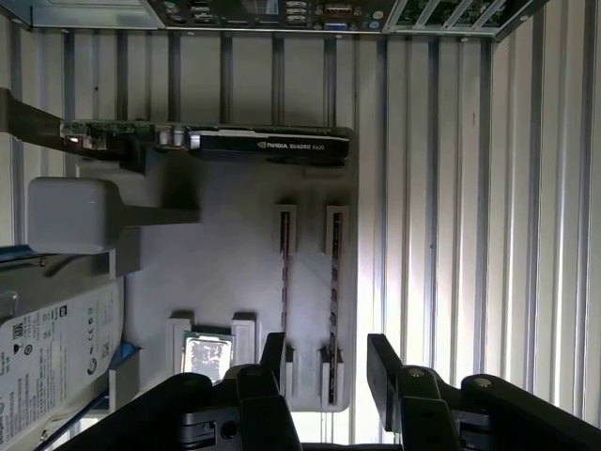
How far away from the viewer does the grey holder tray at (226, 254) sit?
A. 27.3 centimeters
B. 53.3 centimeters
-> A
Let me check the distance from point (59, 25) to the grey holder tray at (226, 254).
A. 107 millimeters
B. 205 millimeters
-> B
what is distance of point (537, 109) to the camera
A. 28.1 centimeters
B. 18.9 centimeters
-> A
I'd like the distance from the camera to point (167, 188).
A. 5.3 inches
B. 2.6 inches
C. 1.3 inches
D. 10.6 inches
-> D
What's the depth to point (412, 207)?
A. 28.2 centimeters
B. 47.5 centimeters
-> A
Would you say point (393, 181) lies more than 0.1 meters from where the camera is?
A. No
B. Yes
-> B
